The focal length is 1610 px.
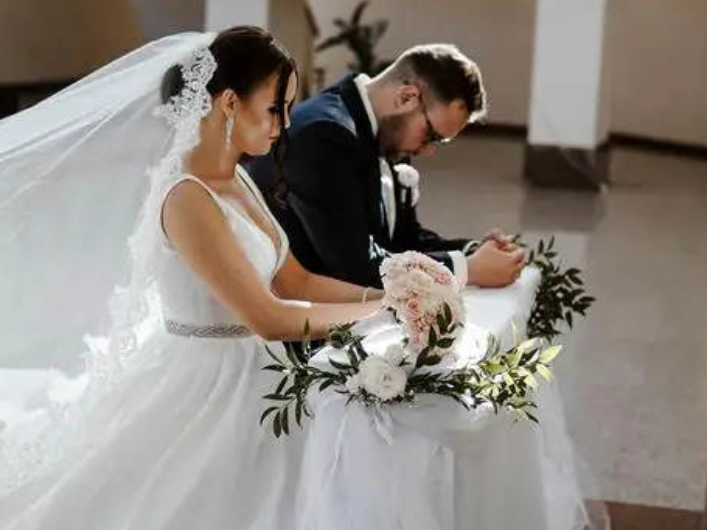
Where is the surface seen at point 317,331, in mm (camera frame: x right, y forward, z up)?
(-75, 3400, -141)

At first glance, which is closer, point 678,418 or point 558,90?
point 678,418

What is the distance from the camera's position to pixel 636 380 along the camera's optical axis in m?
6.85

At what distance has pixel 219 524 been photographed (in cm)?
331

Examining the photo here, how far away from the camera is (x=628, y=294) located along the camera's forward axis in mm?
8857

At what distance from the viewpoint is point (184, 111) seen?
11.2ft

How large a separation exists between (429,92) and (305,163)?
35 centimetres

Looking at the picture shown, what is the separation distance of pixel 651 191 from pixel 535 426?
9971 mm

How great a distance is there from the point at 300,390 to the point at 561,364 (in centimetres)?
415

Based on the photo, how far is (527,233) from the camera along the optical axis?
10541mm

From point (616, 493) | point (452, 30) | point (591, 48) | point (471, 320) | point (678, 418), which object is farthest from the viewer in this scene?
point (452, 30)

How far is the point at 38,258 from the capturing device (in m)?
3.70

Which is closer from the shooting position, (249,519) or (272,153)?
(249,519)

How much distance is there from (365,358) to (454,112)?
1020mm

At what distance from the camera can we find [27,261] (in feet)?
12.1

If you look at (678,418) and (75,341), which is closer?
(75,341)

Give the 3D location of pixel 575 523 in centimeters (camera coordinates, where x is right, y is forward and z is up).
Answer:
(63, 454, -73)

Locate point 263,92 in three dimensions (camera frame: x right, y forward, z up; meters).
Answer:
(-0.19, 3.38, 0.36)

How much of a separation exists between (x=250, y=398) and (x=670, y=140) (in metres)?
14.7

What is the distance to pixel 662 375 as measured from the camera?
6.97m

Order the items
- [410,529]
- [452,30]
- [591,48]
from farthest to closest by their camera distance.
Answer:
[452,30] > [591,48] > [410,529]

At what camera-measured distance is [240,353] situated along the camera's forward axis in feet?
11.2

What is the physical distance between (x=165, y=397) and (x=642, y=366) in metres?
4.07
